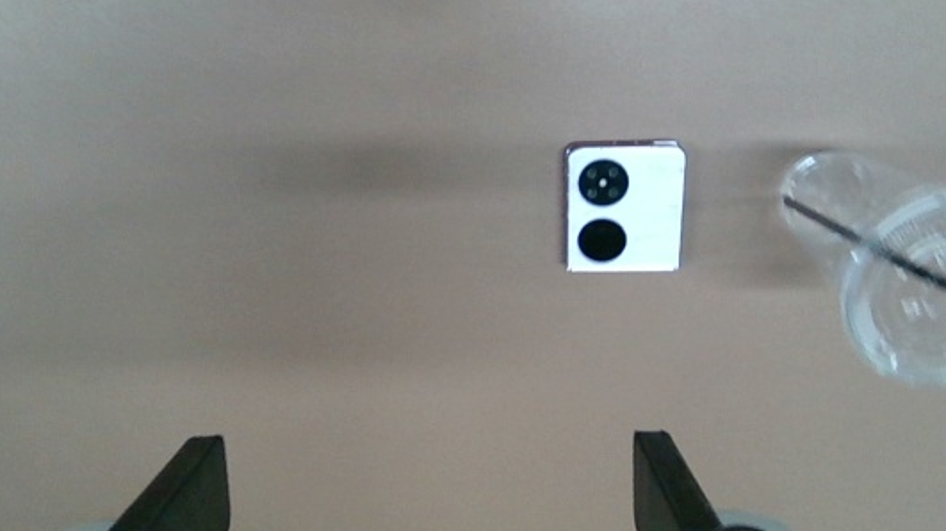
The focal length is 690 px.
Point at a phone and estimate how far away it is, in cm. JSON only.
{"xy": [624, 186], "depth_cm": 45.0}
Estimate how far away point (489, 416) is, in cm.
51.5
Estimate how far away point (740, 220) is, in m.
0.455
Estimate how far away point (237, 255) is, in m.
0.487
